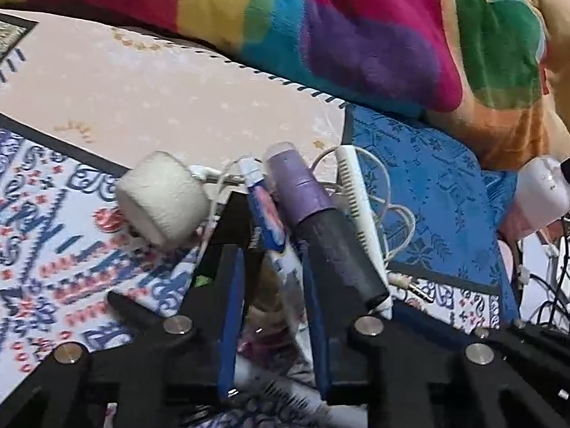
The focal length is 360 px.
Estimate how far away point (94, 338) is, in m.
0.12
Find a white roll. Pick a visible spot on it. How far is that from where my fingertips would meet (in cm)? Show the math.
Where the fingertips would meet: at (273, 260), depth: about 13.1 cm
White roll: at (163, 201), depth: about 13.1 cm
Ahead = object depth - fingertip depth = 13.1 - 13.1 = 0.0 cm
Right of the fingertips: about -4.1 cm
Down from the fingertips: about -2.1 cm
Total distance = sqrt(ahead^2 + right^2 + down^2) = sqrt(0.0^2 + (-4.1)^2 + (-2.1)^2) = 4.6 cm
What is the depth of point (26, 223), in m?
0.14
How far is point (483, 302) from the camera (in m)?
0.20
